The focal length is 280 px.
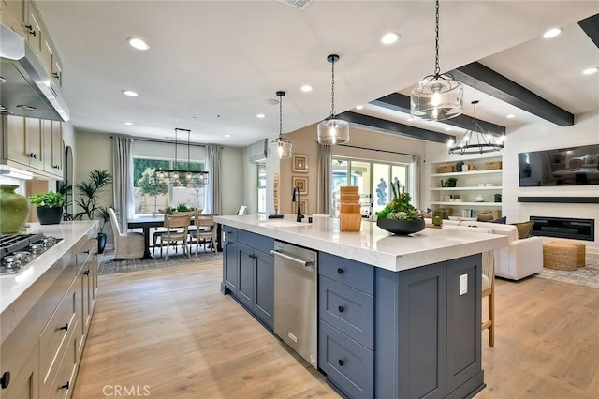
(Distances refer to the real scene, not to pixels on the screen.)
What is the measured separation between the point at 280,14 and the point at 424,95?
1.28 m

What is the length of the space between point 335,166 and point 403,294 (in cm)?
647

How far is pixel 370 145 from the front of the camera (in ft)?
27.0

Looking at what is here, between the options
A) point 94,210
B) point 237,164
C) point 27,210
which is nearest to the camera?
point 27,210

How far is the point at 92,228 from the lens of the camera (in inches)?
110

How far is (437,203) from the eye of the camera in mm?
9258

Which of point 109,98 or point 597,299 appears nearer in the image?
point 597,299

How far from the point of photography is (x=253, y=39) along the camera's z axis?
8.36ft

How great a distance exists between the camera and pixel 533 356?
7.23 feet

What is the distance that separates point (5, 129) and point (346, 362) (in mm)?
2672

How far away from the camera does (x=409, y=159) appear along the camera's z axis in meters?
9.21

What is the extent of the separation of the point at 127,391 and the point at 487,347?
107 inches

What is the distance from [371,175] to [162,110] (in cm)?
582

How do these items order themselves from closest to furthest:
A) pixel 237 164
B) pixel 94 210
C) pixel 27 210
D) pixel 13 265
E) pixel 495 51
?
pixel 13 265, pixel 27 210, pixel 495 51, pixel 94 210, pixel 237 164

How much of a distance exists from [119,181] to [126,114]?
2.28 meters

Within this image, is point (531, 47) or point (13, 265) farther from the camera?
point (531, 47)

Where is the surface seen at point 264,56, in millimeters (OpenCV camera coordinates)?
(-351, -1428, 2848)

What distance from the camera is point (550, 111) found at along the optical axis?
17.9ft

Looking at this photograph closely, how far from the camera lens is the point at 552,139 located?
6637 mm

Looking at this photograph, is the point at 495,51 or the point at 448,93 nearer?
the point at 448,93

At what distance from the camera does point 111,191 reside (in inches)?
262

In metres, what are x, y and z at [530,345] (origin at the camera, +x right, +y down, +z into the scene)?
(1.92, 1.21, 2.37)

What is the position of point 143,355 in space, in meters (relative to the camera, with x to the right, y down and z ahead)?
(-1.23, 1.23, 2.25)
